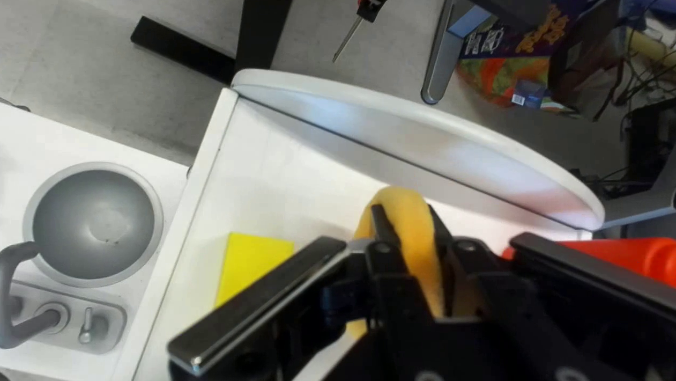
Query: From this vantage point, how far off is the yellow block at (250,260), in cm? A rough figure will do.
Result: Approx. 20 cm
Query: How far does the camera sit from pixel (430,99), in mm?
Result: Approx. 1226 mm
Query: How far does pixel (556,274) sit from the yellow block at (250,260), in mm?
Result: Approx. 142 mm
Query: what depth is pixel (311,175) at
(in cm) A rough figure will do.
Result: Approx. 22 cm
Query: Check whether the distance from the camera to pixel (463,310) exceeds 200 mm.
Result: No
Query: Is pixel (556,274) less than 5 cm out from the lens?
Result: No
